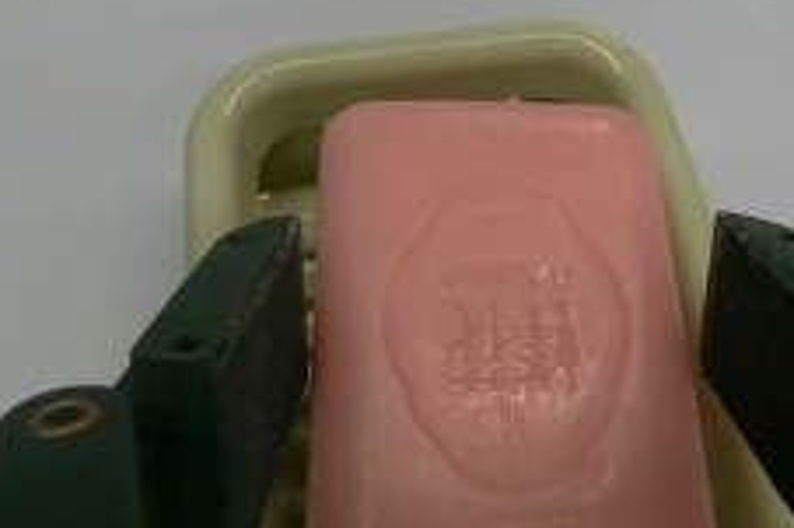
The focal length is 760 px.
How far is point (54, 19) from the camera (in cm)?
17.6
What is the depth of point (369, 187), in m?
0.09
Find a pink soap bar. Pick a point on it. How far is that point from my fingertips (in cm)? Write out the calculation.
Where the fingertips would meet: at (491, 278), depth ≈ 11.4 cm
Pink soap bar: at (512, 515), depth ≈ 7.8 cm
Forward = object depth − fingertip depth = 7.8 − 11.4 = -3.6 cm
Right of the fingertips ≈ -0.1 cm
Down from the fingertips ≈ 2.2 cm
Total distance = √(forward² + right² + down²) = √((-3.6)² + (-0.1)² + 2.2²) = 4.2 cm
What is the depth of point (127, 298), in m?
0.15
